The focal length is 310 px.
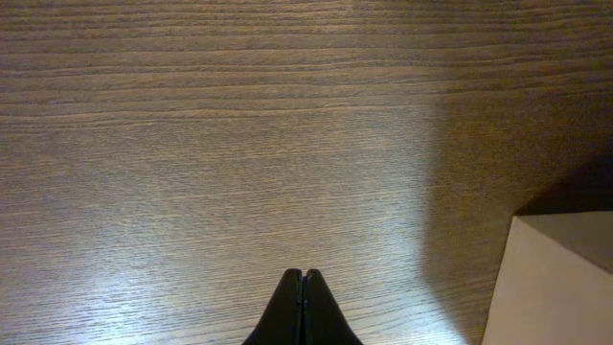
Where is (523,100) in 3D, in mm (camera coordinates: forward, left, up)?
(189, -132, 45)

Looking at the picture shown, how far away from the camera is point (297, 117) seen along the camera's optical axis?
0.177 m

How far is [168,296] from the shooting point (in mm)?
205

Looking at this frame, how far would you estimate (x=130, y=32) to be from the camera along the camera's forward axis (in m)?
0.154

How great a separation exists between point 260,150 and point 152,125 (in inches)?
2.35

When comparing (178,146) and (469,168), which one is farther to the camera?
(469,168)

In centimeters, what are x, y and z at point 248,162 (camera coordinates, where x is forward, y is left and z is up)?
(18.2, 3.5, 0.6)

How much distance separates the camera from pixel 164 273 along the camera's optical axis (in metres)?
0.199

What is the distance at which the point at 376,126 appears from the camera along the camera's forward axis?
0.184 meters

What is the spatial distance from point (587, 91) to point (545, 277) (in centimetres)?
11.8

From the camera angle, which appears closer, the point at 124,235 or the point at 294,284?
the point at 294,284

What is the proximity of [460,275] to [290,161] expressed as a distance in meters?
0.154

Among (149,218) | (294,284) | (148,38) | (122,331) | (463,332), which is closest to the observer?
(294,284)

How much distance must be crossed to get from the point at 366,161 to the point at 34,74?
182mm

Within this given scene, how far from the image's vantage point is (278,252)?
20.4 cm

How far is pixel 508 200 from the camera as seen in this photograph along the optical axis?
21.1 cm

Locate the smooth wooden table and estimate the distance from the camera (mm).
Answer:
(192, 144), 175 mm

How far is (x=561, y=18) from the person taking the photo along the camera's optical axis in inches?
6.92
